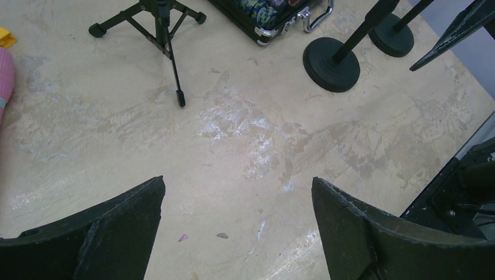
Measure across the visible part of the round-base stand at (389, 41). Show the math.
True span ≈ 7.6 cm
Opposite edges: (381, 50), (406, 25)
Span in pixels = √((406 − 381)² + (50 − 25)²) = 35 px
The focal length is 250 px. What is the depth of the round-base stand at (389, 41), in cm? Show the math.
Depth = focal length × true span / span in pixels = 250 × 7.6 / 35 = 54.3 cm
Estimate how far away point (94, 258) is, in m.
0.080
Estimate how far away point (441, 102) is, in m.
0.511
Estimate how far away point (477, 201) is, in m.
0.421
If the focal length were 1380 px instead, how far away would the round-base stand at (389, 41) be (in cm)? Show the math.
Depth = focal length × true span / span in pixels = 1380 × 7.6 / 35 = 299.7 cm
